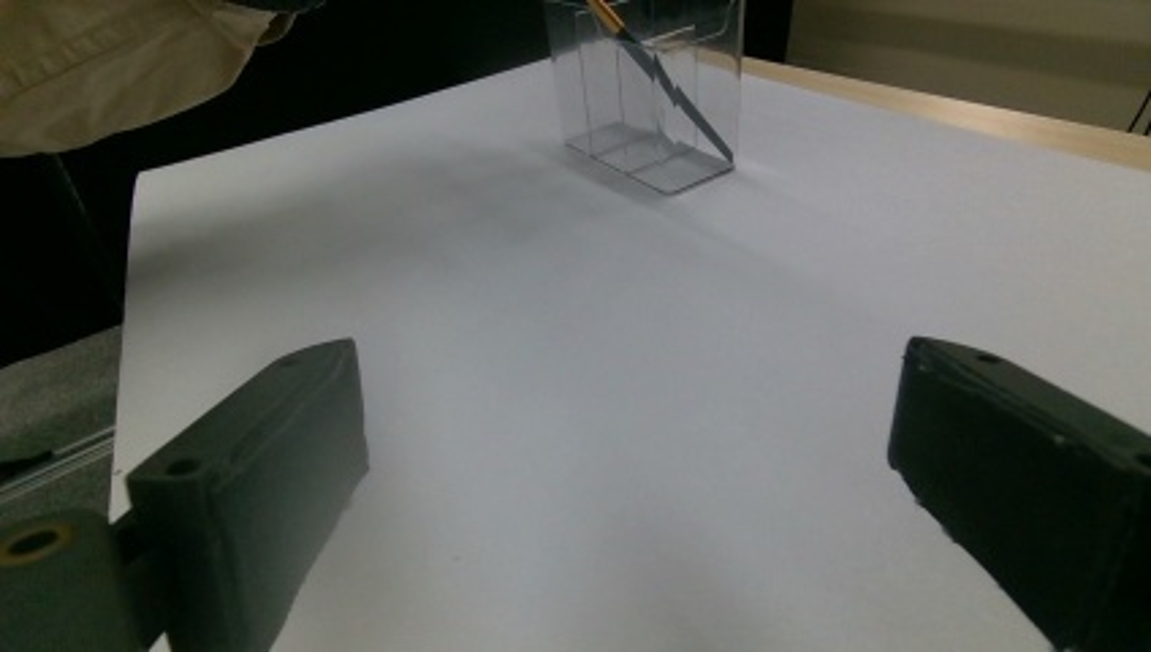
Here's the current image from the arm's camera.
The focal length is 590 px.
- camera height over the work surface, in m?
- about 0.167 meters
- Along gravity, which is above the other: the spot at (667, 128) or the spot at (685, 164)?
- the spot at (667, 128)
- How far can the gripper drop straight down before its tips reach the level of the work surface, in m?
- about 0.092 meters
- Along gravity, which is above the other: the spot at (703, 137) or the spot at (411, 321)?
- the spot at (703, 137)
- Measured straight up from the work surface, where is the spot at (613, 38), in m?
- about 0.086 meters
